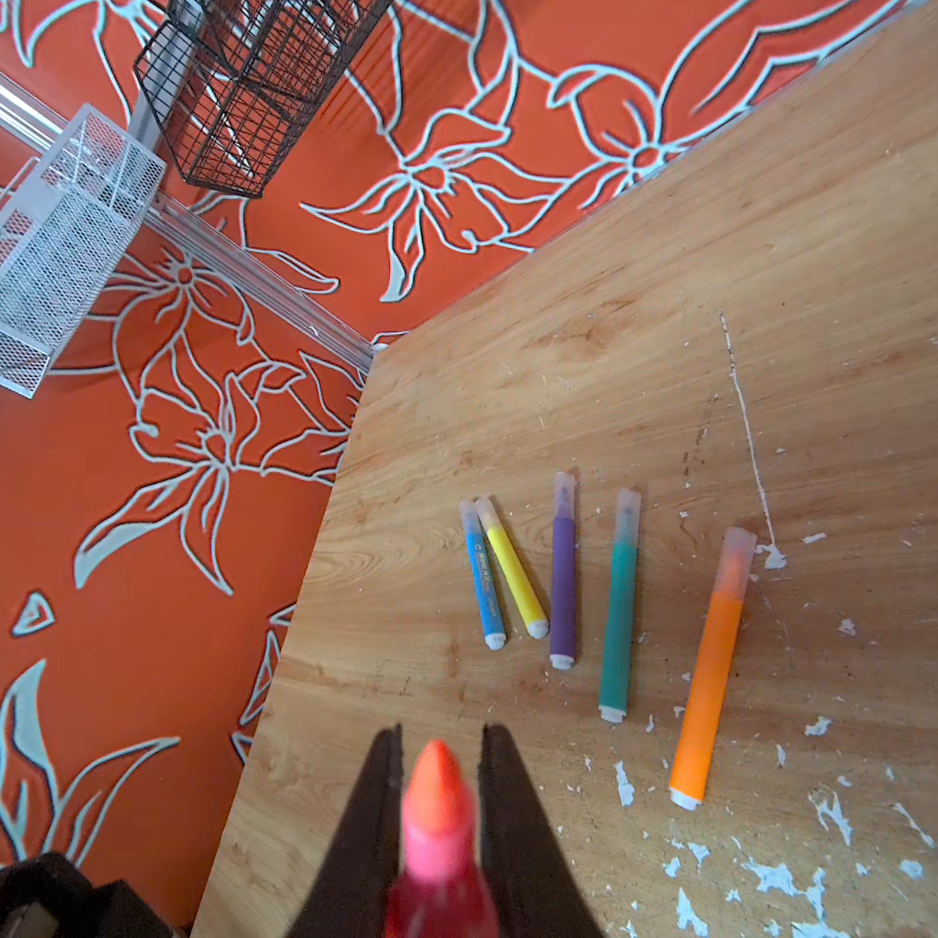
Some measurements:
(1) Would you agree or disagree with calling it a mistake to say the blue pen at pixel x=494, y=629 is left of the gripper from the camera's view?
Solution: agree
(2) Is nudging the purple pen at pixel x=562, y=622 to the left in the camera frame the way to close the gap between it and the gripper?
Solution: yes
